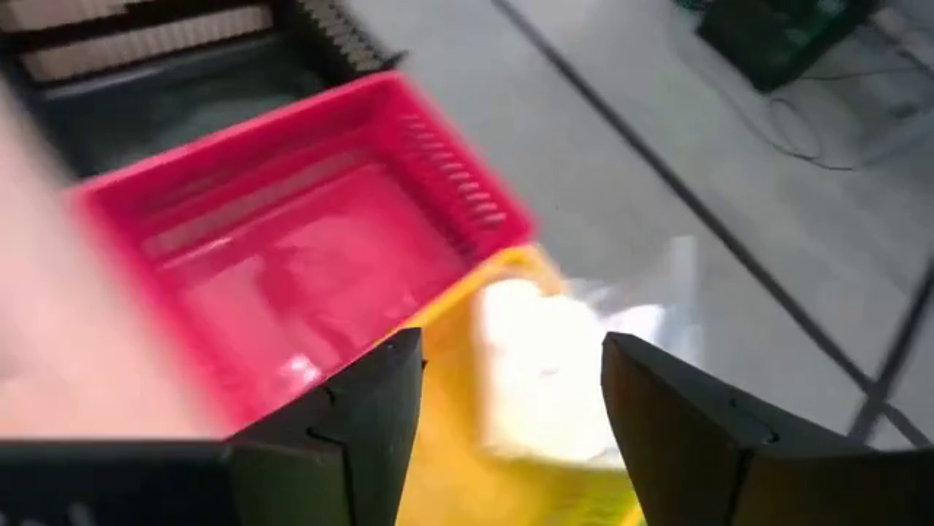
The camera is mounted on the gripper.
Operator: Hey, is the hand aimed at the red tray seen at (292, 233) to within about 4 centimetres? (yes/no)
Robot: No.
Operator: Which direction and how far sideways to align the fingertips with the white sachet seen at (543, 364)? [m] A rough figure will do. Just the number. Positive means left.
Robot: -0.02
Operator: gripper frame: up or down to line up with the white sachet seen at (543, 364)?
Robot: down
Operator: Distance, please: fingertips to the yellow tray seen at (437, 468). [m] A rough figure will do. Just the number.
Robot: 0.13
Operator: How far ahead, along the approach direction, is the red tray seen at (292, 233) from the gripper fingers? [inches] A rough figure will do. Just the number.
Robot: 5
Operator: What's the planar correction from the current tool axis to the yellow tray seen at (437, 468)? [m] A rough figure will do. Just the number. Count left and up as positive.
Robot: (0.02, -0.11)
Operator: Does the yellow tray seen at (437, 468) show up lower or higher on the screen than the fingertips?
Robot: Lower.
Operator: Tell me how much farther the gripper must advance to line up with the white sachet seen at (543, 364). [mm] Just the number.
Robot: 62
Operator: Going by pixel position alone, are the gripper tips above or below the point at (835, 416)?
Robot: Above.
